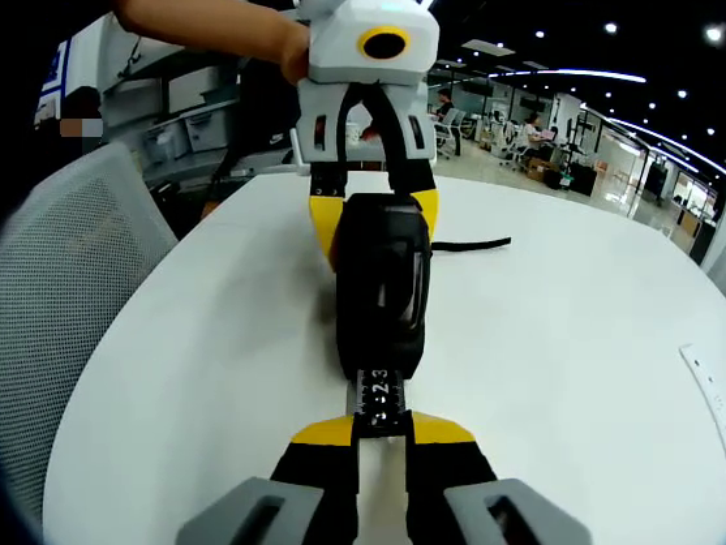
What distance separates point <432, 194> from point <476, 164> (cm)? Straight line: 437.9 cm.
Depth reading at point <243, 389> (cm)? 13.8 cm.
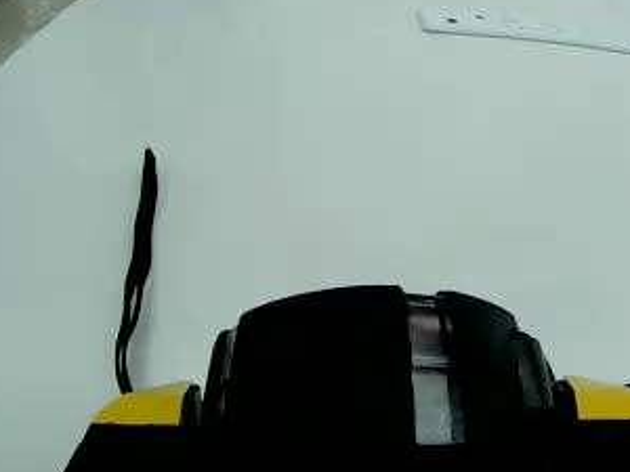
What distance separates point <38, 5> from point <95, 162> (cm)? Straight line: 374.3 cm.
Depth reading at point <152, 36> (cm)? 36.8 cm.
